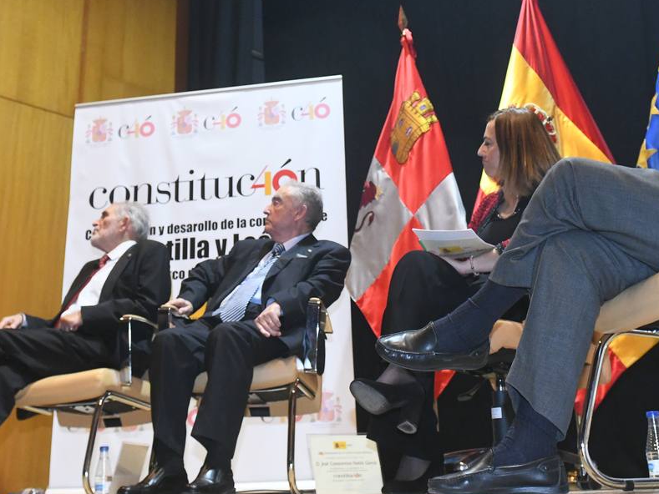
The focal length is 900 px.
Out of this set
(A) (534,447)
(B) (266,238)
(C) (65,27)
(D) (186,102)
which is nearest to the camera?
(A) (534,447)

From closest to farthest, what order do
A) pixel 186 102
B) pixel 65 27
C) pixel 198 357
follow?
pixel 198 357 < pixel 186 102 < pixel 65 27

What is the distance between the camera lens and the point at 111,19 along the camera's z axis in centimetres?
546

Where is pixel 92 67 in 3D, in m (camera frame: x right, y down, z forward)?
(-1.41, -1.07, 5.30)

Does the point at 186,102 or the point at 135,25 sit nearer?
the point at 186,102

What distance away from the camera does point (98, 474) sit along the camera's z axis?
388cm

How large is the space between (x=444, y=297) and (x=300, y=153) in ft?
4.85

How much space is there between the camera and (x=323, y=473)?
2.85 metres

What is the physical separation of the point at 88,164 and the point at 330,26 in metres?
1.76

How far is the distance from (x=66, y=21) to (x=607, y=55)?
10.1 ft

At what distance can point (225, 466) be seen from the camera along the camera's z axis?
2.70 m

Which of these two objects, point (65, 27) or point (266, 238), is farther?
point (65, 27)

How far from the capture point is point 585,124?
3.66 metres

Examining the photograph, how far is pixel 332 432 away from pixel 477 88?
189cm

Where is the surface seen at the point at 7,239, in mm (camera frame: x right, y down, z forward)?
(-1688, -39, 4748)

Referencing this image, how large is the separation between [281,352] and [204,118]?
1.65 m

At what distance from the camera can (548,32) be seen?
3890mm

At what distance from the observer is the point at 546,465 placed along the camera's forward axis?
1613 mm

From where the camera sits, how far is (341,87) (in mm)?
4160

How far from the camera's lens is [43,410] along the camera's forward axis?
11.2 feet

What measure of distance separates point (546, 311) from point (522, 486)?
319mm

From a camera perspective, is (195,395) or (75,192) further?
(75,192)

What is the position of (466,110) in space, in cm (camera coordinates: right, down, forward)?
(69, -69, 451)
